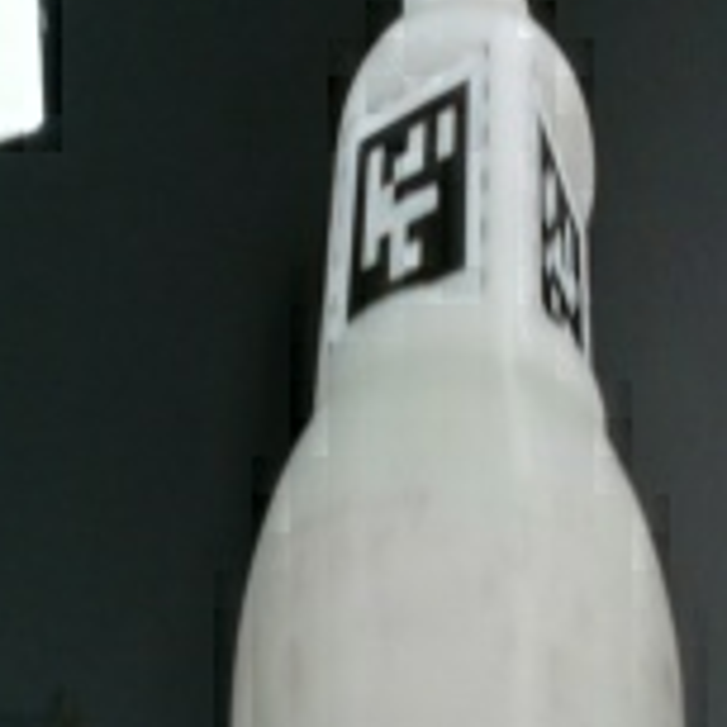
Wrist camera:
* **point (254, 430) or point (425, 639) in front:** point (425, 639)
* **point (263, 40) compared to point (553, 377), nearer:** point (553, 377)
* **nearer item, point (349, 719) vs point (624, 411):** point (349, 719)
